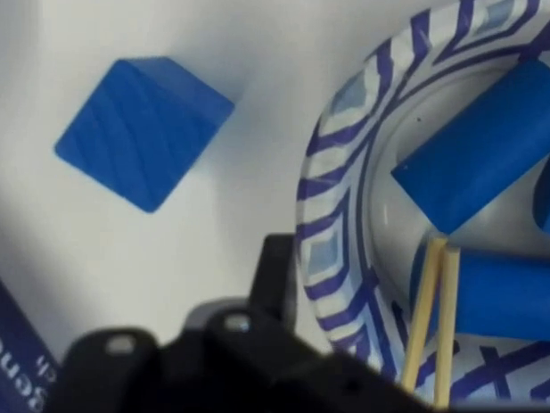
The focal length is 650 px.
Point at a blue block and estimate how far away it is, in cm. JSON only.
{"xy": [150, 118], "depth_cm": 16.4}
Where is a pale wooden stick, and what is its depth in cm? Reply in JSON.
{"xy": [435, 247], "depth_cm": 20.9}
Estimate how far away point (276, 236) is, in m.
0.15
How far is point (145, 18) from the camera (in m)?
0.21
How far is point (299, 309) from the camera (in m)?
0.24
